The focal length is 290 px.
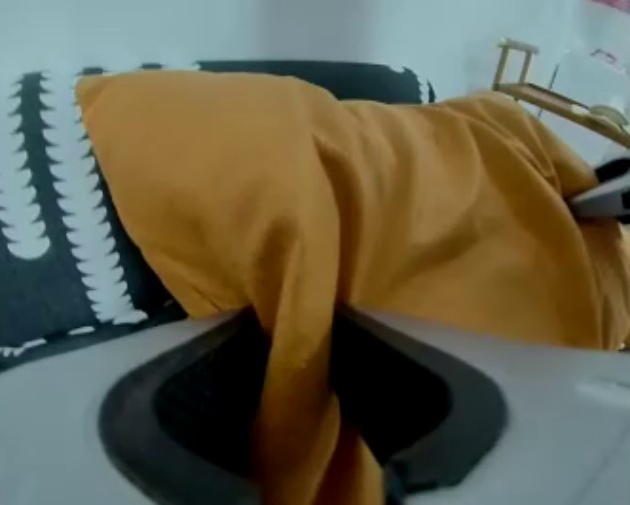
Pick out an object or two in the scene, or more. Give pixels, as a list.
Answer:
- fabric (308, 431)

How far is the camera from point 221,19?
0.246m

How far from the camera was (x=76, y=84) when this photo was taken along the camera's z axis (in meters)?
0.179

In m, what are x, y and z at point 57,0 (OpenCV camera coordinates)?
(-0.248, -0.221, 0.135)

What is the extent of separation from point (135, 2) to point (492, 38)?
0.907 meters

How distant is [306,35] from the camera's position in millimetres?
322

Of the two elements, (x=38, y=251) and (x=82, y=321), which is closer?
(x=38, y=251)

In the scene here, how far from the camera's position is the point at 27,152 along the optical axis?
174mm

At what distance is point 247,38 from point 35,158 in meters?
0.280

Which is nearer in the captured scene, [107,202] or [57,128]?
[57,128]

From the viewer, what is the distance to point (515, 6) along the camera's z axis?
0.581m

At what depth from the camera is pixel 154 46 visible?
22.6 cm

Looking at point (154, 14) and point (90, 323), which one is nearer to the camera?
point (154, 14)

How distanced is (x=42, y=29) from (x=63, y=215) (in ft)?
0.628

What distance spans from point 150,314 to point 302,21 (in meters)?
0.437

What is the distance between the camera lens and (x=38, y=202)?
0.199 meters

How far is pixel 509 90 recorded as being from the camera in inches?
23.25

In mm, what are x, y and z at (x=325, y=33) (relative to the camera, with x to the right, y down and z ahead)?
(22, -318, 337)
